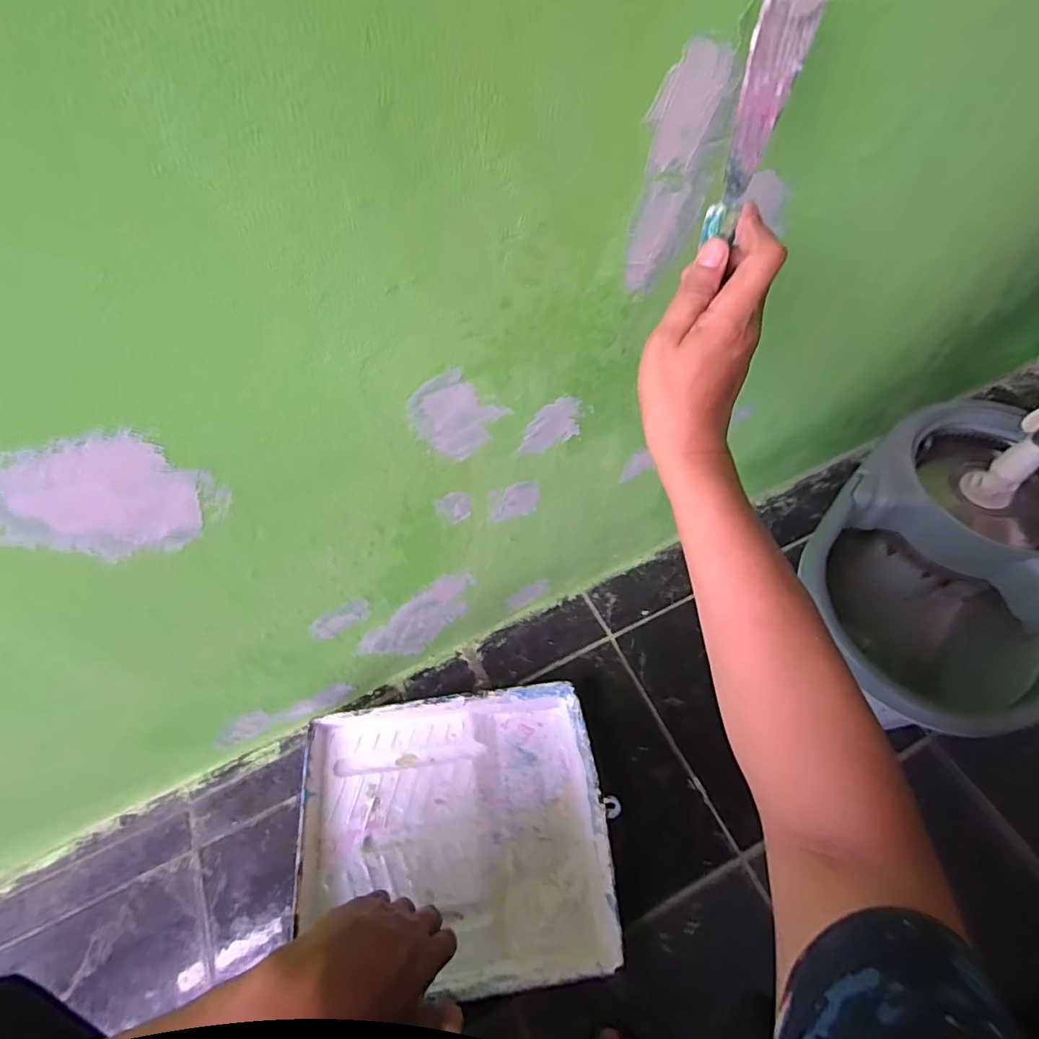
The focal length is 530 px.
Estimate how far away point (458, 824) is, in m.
0.588
